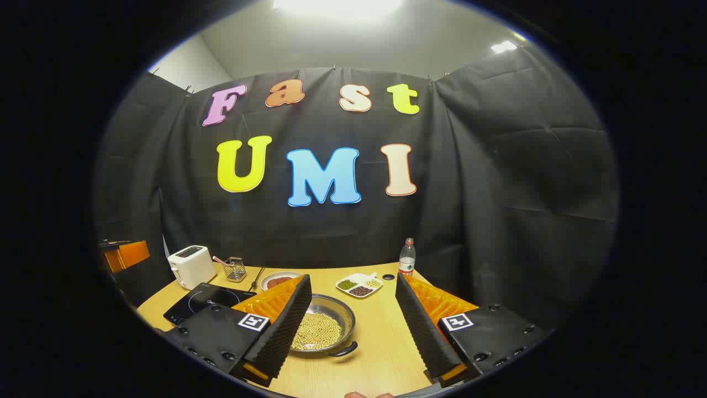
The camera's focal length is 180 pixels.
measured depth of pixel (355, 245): 87 cm.
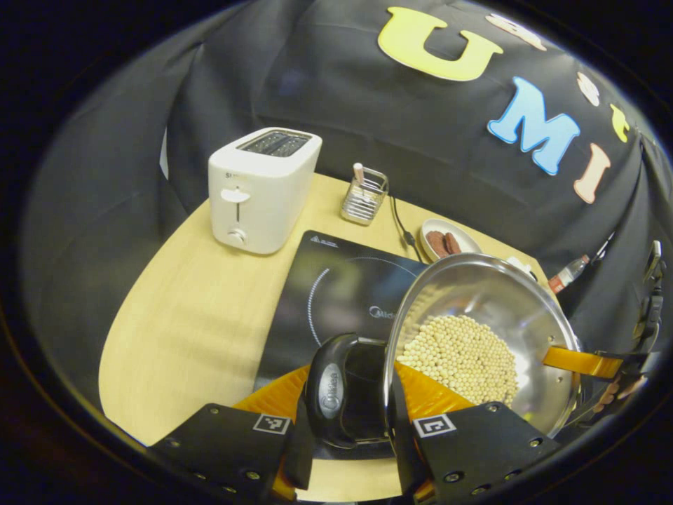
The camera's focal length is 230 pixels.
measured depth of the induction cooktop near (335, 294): 29 cm.
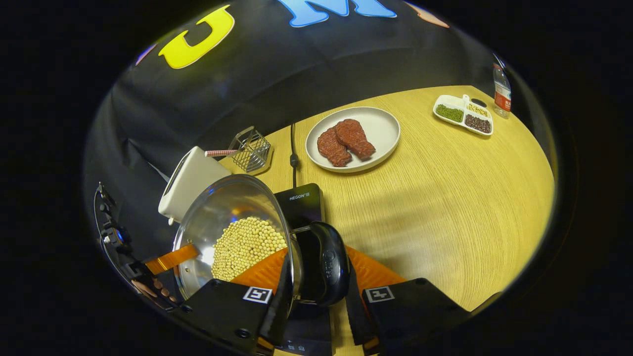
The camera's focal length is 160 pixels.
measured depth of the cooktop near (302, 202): 23 cm.
